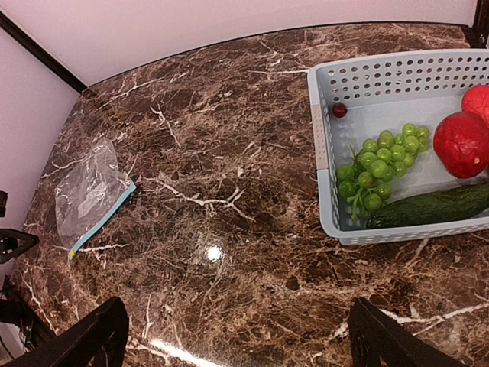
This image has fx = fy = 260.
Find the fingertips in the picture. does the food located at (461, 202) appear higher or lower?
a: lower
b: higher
b
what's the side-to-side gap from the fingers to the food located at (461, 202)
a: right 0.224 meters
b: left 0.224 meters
a
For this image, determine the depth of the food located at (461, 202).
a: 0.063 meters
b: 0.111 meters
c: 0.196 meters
c
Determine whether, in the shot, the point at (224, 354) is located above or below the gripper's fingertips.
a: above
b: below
b
